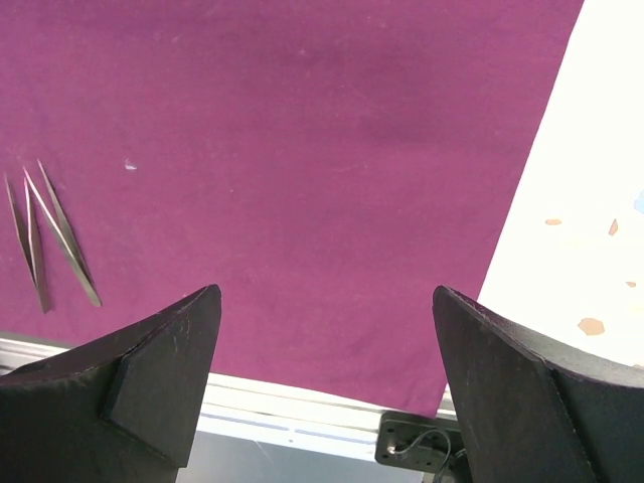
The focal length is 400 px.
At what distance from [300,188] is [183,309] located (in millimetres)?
156

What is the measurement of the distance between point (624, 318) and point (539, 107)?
6.59 inches

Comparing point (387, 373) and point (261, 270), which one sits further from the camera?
point (387, 373)

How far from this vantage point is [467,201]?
0.247 m

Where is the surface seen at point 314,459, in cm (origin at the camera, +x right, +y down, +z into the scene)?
(-1.6, 22.0, 40.8)

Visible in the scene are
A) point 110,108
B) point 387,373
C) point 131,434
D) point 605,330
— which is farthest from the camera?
point 387,373

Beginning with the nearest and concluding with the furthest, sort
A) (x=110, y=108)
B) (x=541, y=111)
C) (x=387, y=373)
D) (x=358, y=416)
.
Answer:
(x=541, y=111) → (x=110, y=108) → (x=387, y=373) → (x=358, y=416)

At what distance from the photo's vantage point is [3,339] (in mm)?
390

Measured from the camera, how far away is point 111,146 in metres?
0.265

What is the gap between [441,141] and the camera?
231 millimetres

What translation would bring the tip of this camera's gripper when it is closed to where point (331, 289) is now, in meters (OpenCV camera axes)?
(0.003, 0.013, 0.146)

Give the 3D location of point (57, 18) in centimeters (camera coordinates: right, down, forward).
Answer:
(-15.9, -13.4, 22.9)

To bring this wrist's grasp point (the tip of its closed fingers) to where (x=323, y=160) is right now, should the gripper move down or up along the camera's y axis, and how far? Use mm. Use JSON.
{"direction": "up", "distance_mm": 72}

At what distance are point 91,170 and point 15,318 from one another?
202mm

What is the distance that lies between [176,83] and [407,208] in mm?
161

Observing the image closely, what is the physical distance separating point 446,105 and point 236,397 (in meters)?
0.315

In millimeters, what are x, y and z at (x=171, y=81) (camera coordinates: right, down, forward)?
(-96, -100, 237)

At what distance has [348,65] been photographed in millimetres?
218

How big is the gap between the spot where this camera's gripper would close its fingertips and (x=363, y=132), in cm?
12.4

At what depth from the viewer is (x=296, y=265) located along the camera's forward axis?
0.290 meters

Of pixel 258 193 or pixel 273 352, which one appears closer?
pixel 258 193

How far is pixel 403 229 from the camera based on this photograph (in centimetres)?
26.3

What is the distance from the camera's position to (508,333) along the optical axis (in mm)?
95

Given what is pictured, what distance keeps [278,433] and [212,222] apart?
23.6 centimetres

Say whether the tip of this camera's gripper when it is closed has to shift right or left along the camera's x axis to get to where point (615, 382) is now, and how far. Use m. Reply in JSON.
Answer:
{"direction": "right", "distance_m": 0.044}

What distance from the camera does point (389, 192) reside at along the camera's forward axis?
9.89 inches

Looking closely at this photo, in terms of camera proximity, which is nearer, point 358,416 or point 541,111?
point 541,111
